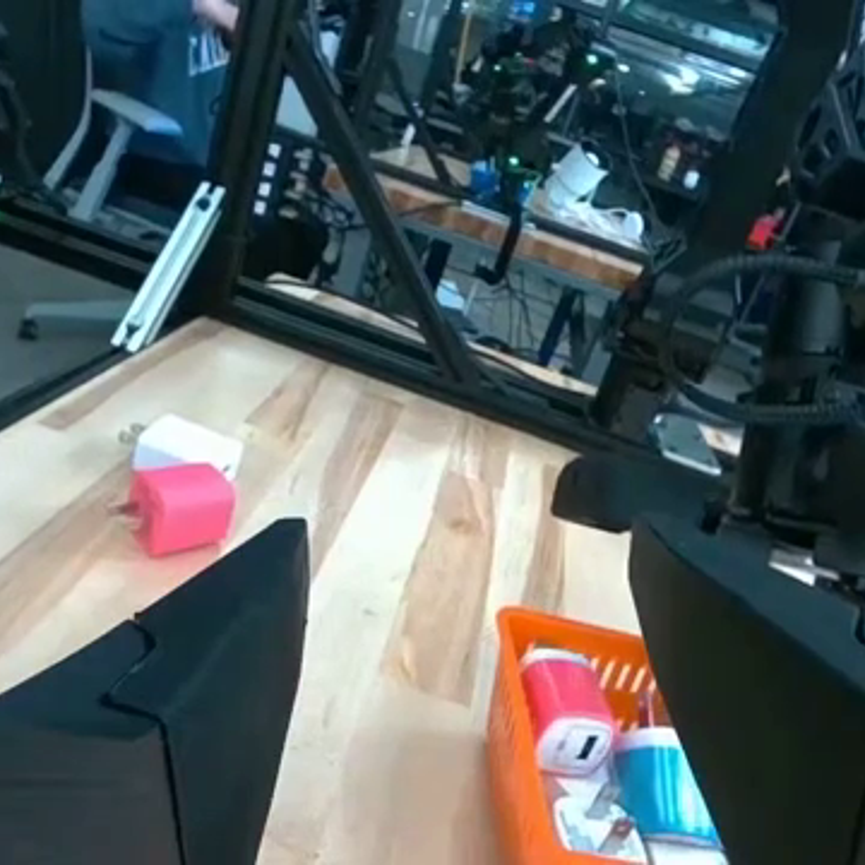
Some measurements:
1. Width of the red block-shaped adapter please. [metres] Return JSON.
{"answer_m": 0.045}
2. Depth of the orange tray from the viewer? [metres] Return JSON.
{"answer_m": 0.324}
3. Tell me the distance between the camera and the red block-shaped adapter. [metres] Return JSON.
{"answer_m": 0.365}
4. How far off is the white block located at x=174, y=443 from the orange tray located at x=613, y=649? [metres] Return JSON.
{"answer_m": 0.246}
